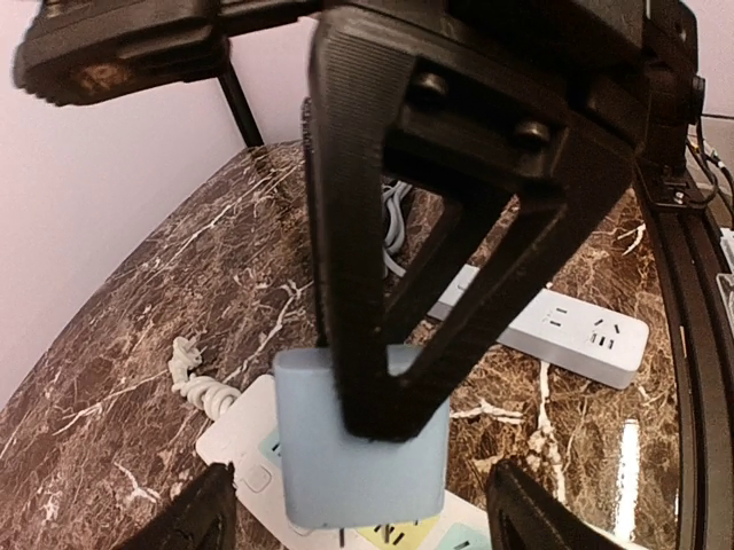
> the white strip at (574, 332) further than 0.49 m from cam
No.
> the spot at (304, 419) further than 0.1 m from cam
No.
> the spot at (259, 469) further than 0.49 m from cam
No.
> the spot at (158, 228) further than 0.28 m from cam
Yes.
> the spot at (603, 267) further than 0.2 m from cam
Yes.
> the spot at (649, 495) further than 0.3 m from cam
No.
